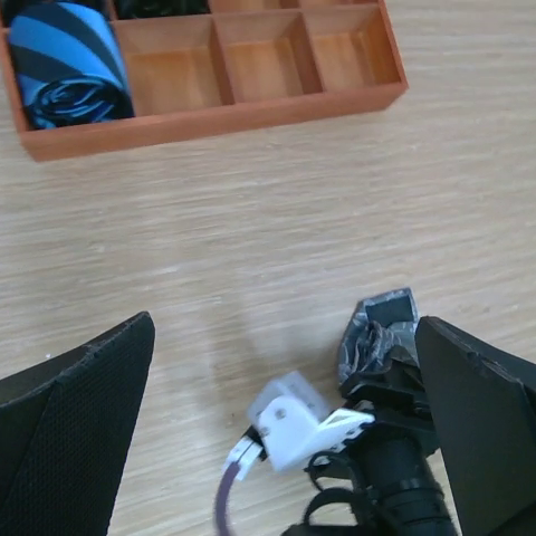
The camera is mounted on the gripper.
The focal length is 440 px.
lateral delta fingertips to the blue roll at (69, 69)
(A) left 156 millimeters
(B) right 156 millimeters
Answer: (A)
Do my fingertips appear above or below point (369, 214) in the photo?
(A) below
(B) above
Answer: (A)
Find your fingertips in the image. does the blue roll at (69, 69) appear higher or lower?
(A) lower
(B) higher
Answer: (B)
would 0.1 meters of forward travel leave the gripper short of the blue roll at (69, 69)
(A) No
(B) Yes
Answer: (B)
